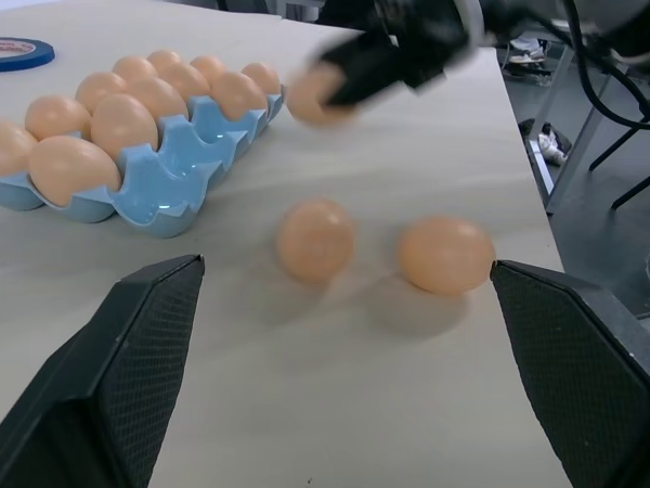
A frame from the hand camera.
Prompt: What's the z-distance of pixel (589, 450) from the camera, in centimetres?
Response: ~6.7 cm

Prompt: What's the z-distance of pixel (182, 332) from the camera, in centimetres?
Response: ~8.7 cm

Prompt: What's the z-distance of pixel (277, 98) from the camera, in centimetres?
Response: ~36.6 cm

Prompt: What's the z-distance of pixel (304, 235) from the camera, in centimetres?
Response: ~20.1 cm

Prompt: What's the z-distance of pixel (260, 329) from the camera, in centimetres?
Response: ~18.9 cm

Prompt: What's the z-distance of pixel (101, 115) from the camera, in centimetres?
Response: ~24.9 cm

